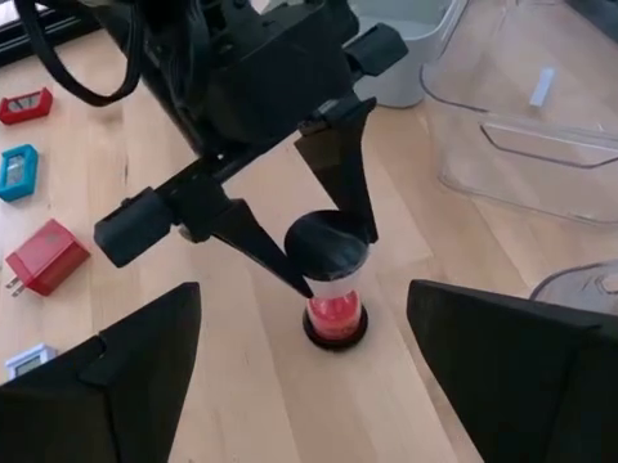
Question: Determine if the end effector, advanced 500 millimeters along its pointing direction, would still be short of the red charger block at (49, 256).
Answer: no

Question: Are my fingertips within 90 millimeters of the red-sand hourglass at (327, 246)?
Answer: no

Question: is the gripper right of the red charger block at (49, 256)
Answer: yes

